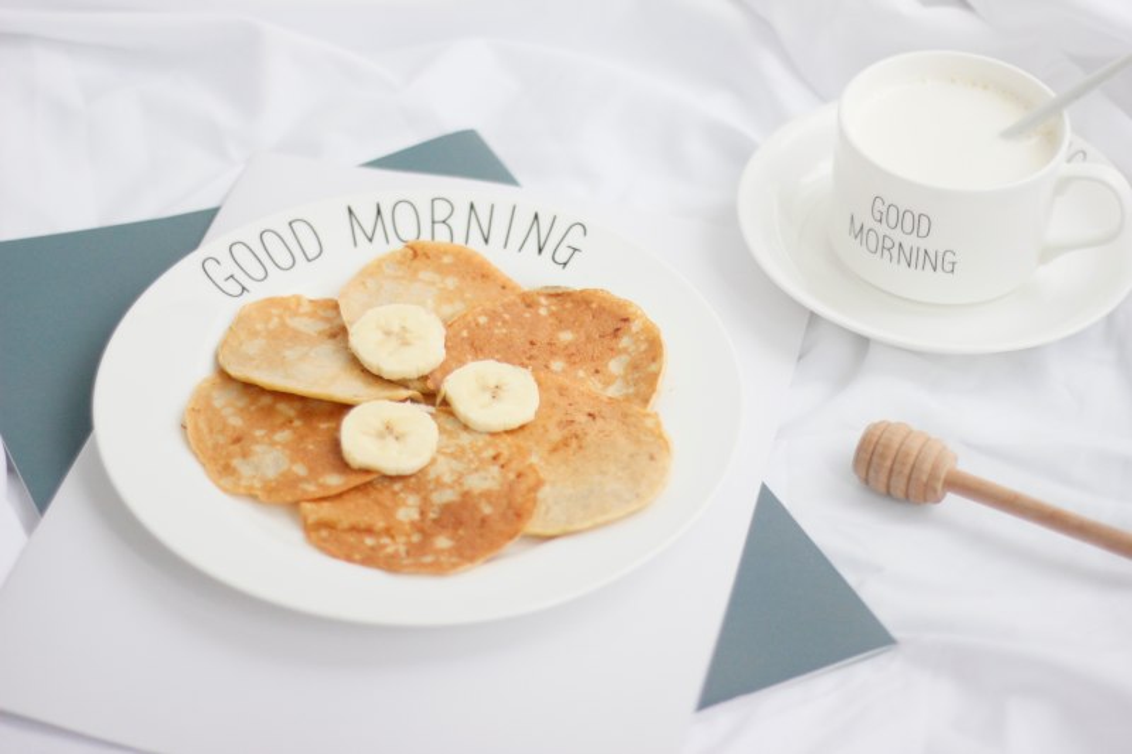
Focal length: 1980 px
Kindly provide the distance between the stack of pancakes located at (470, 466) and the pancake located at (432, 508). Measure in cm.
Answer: It's about 2.5 cm.
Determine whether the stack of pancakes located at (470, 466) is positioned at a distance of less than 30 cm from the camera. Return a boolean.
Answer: False
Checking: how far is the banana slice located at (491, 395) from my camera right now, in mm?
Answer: 770 mm from the camera.
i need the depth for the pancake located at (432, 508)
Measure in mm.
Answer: Maybe 740 mm.
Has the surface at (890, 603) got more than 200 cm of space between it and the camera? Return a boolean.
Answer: False
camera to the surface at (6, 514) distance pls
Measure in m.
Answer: About 0.780 m.
